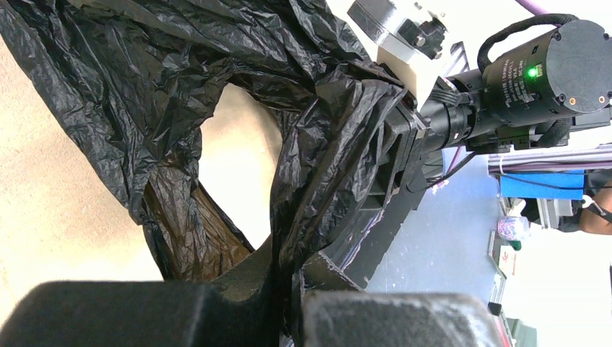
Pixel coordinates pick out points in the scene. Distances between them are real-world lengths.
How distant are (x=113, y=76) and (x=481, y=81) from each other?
0.25m

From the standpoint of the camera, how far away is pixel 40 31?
17.0cm

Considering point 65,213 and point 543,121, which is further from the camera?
point 543,121

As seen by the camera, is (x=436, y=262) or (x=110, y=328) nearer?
(x=110, y=328)

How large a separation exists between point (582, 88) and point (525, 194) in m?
0.71

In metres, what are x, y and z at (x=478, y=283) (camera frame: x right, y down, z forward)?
(0.365, 0.232, 0.667)

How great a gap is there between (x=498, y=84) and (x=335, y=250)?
220mm

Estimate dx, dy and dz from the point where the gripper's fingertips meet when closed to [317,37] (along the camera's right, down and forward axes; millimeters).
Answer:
(11, -92, 2)

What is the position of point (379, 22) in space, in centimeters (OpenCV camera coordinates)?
(3.7, -8.3, 16.7)

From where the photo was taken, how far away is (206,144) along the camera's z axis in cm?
24.7

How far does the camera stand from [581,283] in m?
2.42

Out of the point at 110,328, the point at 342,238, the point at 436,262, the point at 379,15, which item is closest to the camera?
the point at 110,328

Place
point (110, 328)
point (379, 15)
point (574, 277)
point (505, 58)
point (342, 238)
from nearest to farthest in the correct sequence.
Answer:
point (110, 328) < point (379, 15) < point (505, 58) < point (342, 238) < point (574, 277)

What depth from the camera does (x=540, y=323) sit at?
2217 mm

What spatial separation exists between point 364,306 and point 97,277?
0.705 feet

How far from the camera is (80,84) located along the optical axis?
180mm

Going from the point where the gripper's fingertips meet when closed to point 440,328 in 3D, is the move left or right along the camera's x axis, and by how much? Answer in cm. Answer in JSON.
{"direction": "right", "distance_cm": 2.1}

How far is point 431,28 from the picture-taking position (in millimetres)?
173

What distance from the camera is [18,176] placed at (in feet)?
0.55

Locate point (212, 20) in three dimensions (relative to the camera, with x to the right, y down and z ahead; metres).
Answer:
(-0.049, -0.077, 0.153)

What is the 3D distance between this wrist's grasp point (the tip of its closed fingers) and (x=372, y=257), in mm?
266

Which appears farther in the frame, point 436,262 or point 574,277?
point 574,277

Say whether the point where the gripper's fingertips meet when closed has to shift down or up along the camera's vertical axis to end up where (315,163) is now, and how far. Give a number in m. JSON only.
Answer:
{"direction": "up", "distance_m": 0.030}

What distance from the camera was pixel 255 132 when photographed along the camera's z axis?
281 mm

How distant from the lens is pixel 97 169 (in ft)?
0.61

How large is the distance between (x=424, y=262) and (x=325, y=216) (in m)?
0.44

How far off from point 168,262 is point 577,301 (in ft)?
10.26
